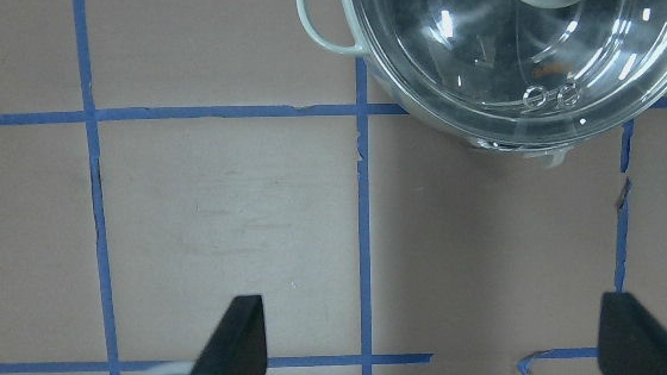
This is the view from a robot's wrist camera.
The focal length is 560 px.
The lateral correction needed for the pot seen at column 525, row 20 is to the right.
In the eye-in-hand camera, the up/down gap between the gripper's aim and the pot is four inches up.
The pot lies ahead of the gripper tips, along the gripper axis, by eleven inches.
